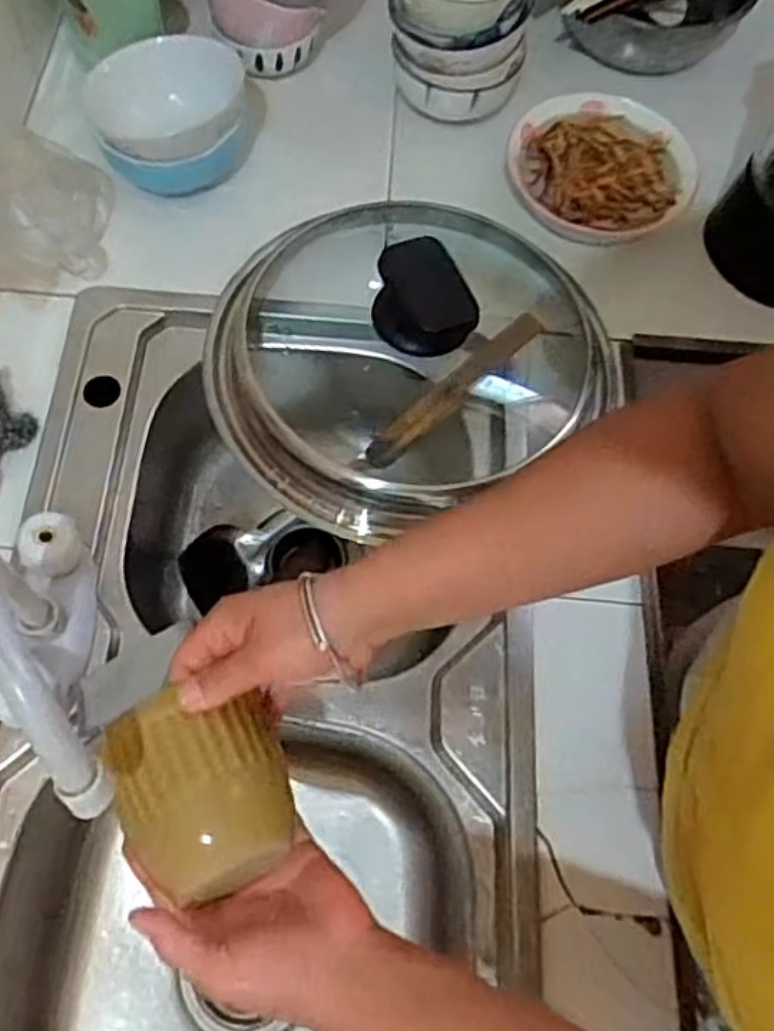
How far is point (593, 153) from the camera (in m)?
0.766
